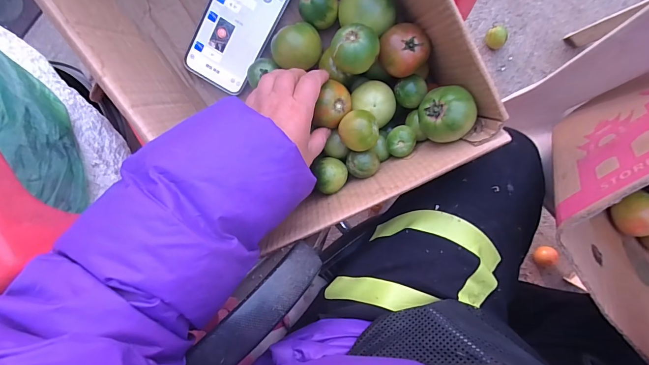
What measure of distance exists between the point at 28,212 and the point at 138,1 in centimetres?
26.9

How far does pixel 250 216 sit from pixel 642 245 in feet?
1.448

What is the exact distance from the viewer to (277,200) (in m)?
0.278

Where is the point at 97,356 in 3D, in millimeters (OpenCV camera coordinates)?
(-130, 100, 189)

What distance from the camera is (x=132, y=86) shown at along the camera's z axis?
0.323m

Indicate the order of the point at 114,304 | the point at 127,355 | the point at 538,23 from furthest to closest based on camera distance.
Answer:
the point at 538,23 → the point at 114,304 → the point at 127,355

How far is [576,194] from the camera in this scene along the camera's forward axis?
28.3 centimetres

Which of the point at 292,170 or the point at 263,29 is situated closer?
the point at 292,170

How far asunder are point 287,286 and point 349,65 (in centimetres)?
23.0

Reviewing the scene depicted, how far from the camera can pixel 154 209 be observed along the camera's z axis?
24.3 centimetres

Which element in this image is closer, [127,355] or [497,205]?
[127,355]

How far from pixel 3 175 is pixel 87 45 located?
145 millimetres

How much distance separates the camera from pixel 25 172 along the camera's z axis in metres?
0.416

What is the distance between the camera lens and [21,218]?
0.978ft

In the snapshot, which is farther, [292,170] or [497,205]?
[497,205]

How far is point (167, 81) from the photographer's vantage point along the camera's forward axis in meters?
0.394

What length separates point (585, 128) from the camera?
35.2 centimetres

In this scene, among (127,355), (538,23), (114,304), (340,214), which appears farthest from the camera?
(538,23)

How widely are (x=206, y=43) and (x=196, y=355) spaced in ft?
1.125

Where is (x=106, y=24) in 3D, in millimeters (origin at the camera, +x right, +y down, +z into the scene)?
(-224, -162, 338)

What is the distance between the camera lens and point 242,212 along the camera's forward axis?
261 millimetres

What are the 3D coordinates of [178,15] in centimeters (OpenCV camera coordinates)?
(-18.2, -20.8, 41.0)

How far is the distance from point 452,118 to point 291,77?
0.163 meters
